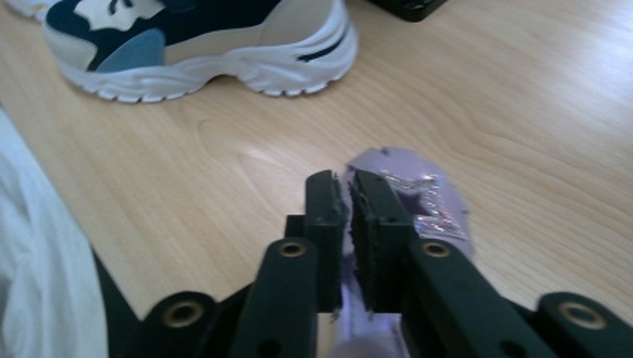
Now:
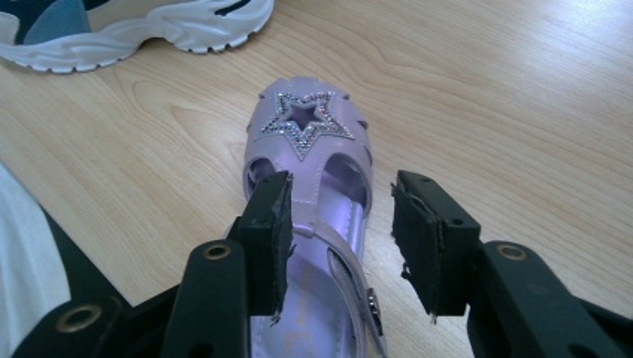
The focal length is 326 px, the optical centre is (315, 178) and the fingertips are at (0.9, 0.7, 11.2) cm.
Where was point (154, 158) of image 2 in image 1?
[218, 213]
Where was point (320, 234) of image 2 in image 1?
out of view
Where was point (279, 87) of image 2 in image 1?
[375, 160]
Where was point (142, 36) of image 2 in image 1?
[214, 72]
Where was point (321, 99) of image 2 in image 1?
[427, 184]
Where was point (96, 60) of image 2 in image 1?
[163, 92]
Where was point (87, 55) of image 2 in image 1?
[156, 88]
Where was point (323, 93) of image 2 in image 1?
[429, 178]
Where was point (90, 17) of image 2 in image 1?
[167, 52]
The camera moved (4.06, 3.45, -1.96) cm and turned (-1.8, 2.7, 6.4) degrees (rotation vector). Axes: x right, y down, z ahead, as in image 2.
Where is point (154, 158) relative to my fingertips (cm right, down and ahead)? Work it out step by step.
In image 1: (218, 213)
Lens distortion: small
Without the rotation = (218, 213) rotated by (1.8, -2.7, -6.4) degrees = (205, 215)
Parallax in y = 215 − 158 = 57 px
Pixels from centre = 215 − 178 = 37 px
Depth = (focal length × move down − pixels from centre × move ahead) ÷ parallax = (326 × 3.45 − 37 × (-1.96)) ÷ 57 = (1124.7 − (-72.52)) ÷ 57 = 1197.22 ÷ 57 = 21.0 cm
Right of the camera = (x − centre x) × depth ÷ focal length = (154 − 315) × 21.0 ÷ 326 = -10.4 cm
Down from the camera = (y − centre y) × depth ÷ focal length = (158 − 178) × 21.0 ÷ 326 = -1.3 cm
Offset = (right, down, depth) − fingertips = (-10.4, -1.3, 21.0) − (0.9, 0.7, 11.2) = (-11.3, -2.0, 9.8) cm
Between the fingers? no
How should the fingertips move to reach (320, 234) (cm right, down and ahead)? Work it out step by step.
In image 1: out of view, so can't triangulate
Estimated depth ≈ 9.9 cm
Right of the camera = (x − centre x) × depth ÷ focal length = (320 − 315) × 9.9 ÷ 326 = 0.2 cm
Down from the camera = (y − centre y) × depth ÷ focal length = (234 − 178) × 9.9 ÷ 326 = 1.7 cm
Offset = (right, down, depth) − fingertips = (0.2, 1.7, 9.9) − (0.9, 0.7, 11.2) = (-0.7, 1.0, -1.3) cm
Between the fingers? yes
